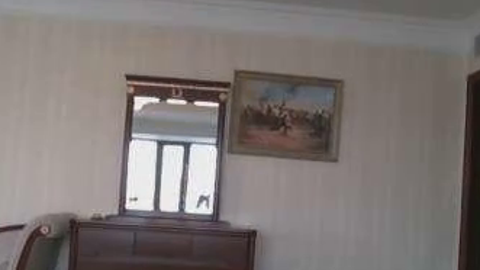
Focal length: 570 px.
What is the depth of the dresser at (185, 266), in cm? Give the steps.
Physical span ≈ 112.8 cm
Opposite edges: (70, 265), (253, 267)
Span in the image = sqrt((253 - 70)^2 + (267 - 265)^2) = 183 px
Distance = focal length * physical span / span in the image = 570 * 112.8 / 183 = 351.3 cm
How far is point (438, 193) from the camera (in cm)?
419.9
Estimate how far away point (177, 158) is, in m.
4.033
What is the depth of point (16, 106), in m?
3.973
